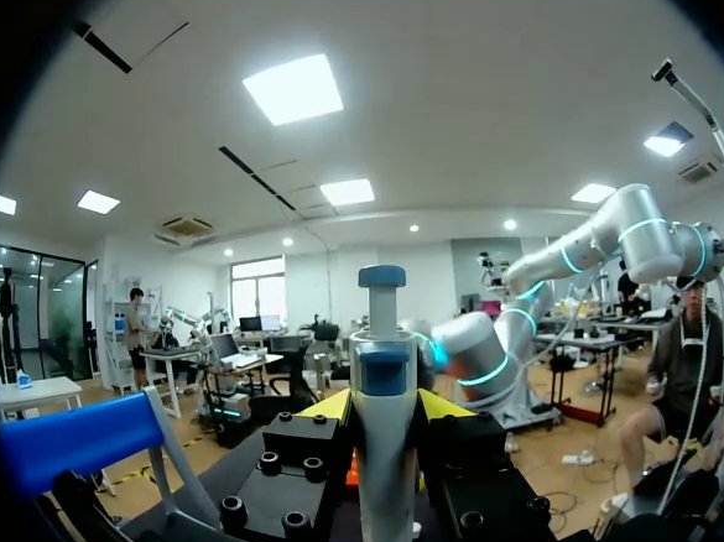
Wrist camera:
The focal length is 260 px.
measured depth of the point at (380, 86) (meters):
1.57
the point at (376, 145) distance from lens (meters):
2.34
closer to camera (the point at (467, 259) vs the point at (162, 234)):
point at (162, 234)
